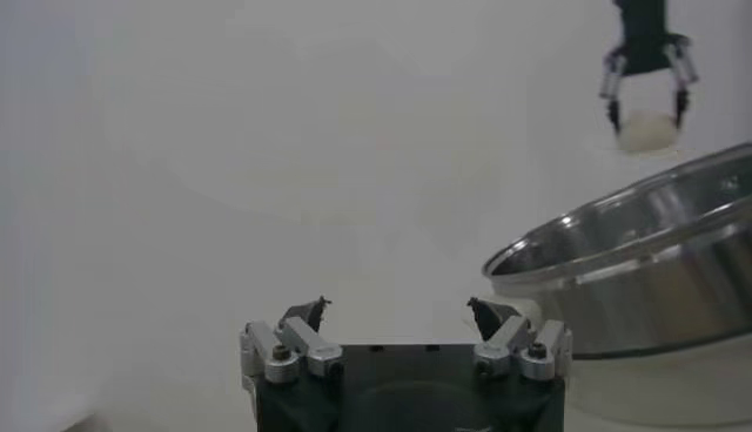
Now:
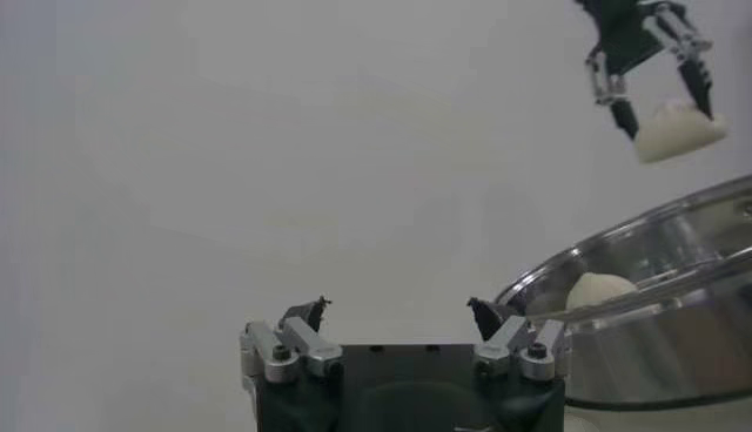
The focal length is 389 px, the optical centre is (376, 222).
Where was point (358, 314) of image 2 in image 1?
[354, 279]
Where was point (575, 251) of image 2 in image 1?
[565, 220]
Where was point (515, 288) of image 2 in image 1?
[506, 253]
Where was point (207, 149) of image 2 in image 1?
[204, 114]
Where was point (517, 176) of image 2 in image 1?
[513, 148]
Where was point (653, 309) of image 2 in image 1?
[631, 264]
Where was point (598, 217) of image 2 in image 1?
[591, 190]
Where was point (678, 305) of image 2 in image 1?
[654, 261]
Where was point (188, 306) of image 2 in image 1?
[188, 269]
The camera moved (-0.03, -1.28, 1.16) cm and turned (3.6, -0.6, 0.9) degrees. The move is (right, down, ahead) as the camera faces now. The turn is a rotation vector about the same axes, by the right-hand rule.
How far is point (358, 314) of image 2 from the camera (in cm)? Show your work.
In image 1: (354, 279)
Lens distortion: small
Corrected for the turn = (354, 279) rotated by (-3.6, 0.6, -0.9) degrees = (359, 305)
Shift in y = 305 - 314 = -9 px, too small to triangulate
Estimated depth: about 61.9 cm
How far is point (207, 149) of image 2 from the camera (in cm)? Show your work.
In image 1: (204, 114)
Lens distortion: small
Corrected for the turn = (204, 114) rotated by (-3.6, 0.6, -0.9) degrees = (210, 143)
Shift in y = 143 - 149 = -6 px, too small to triangulate
Estimated depth: about 60.9 cm
